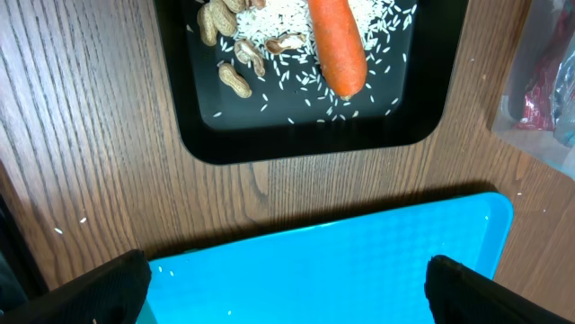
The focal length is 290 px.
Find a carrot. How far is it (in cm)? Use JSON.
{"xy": [338, 39], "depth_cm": 18.6}
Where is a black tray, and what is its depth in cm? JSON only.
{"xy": [248, 138], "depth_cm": 22.7}
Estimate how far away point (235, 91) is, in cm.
20.9
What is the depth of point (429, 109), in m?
0.220
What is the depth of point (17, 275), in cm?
22.6
